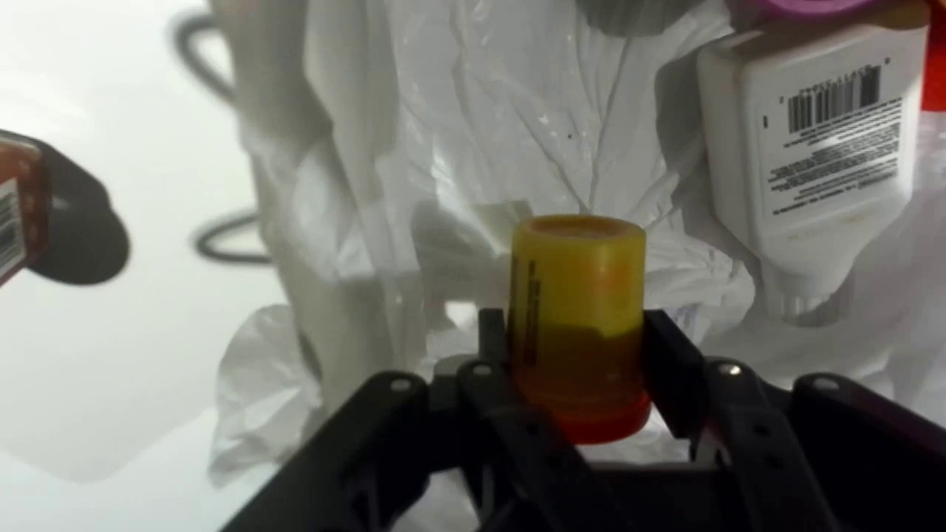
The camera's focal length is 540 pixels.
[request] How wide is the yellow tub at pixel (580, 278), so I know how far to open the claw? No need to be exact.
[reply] 4 cm
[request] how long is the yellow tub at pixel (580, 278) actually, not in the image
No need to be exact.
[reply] 6 cm
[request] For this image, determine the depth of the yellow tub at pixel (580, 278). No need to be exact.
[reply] 14 cm
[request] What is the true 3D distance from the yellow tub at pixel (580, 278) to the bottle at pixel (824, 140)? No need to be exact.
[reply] 9 cm
